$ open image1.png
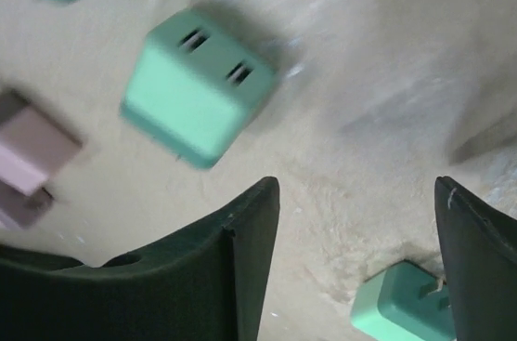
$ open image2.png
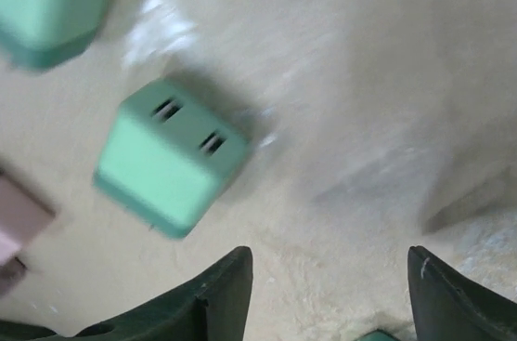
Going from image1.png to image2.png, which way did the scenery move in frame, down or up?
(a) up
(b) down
b
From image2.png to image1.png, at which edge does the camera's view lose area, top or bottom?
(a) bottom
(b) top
b
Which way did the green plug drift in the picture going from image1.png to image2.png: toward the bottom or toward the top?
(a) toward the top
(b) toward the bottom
b
